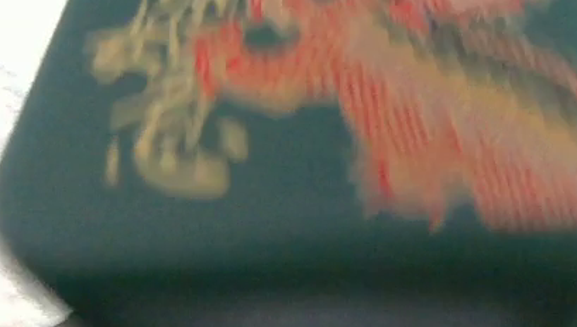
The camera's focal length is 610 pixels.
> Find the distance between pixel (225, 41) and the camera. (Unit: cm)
Depth: 7.4 cm.
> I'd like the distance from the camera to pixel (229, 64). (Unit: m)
Depth: 0.072 m.
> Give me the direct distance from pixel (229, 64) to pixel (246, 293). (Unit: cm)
Estimated: 2.6 cm.
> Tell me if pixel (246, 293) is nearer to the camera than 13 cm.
Yes
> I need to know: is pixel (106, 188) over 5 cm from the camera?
Yes
